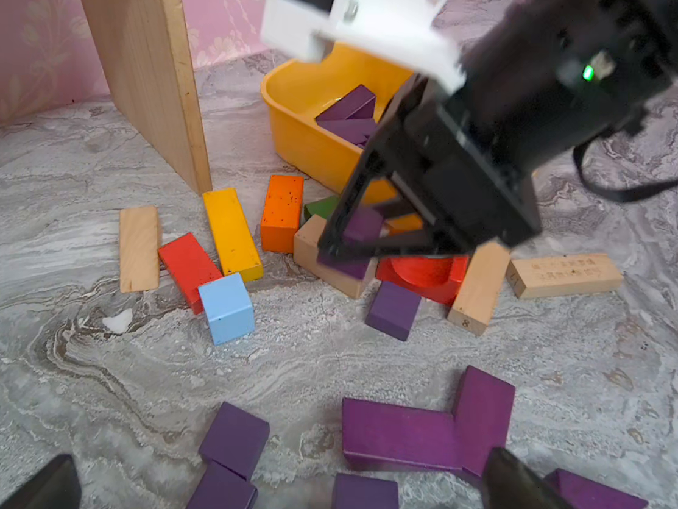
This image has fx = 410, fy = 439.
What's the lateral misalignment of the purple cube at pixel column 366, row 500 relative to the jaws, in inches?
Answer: Approximately 1.6 inches to the right.
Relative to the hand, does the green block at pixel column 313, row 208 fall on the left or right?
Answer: Right, I think.
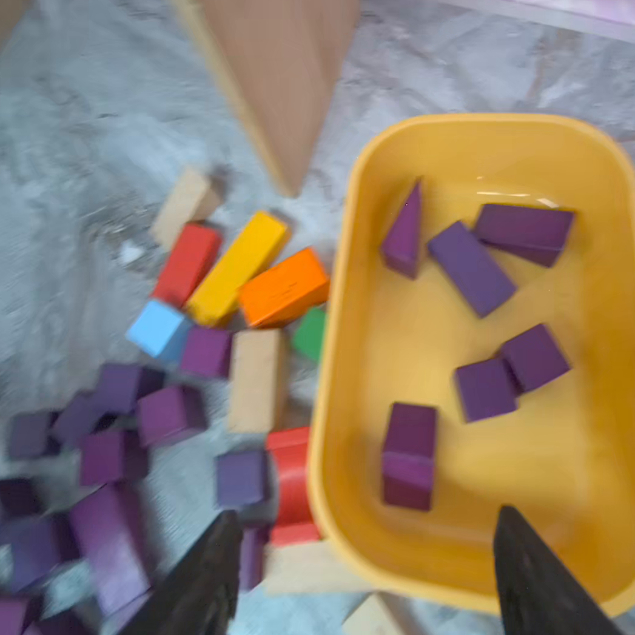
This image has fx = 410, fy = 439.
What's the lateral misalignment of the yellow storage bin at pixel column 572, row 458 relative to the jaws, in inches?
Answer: Approximately 4.9 inches to the right.
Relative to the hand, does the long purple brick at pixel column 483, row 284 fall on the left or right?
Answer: Right, I think.
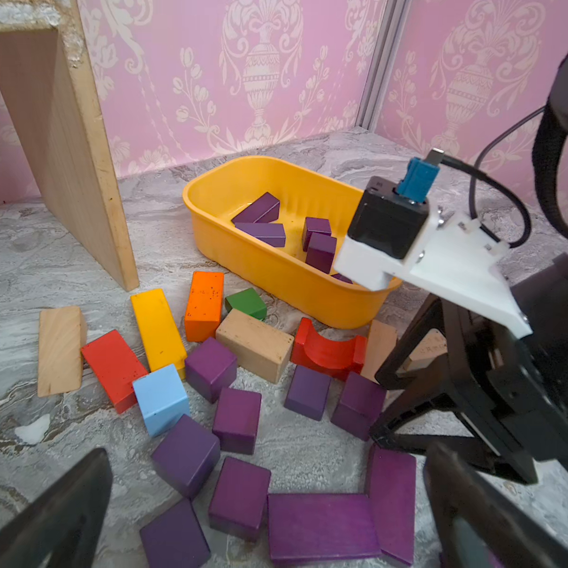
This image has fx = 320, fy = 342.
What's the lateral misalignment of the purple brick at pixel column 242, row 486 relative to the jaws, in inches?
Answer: Approximately 0.6 inches to the left.
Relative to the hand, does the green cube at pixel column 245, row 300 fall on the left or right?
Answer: Left, I think.
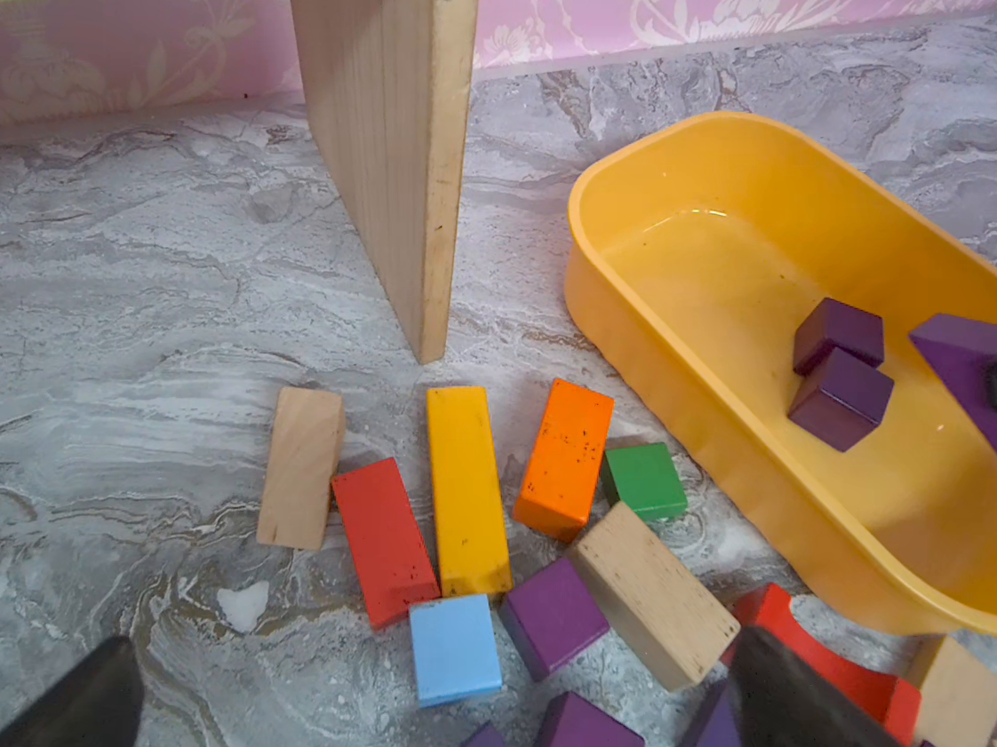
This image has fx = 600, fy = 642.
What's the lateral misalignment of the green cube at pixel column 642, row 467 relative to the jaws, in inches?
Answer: Approximately 3.7 inches to the right.
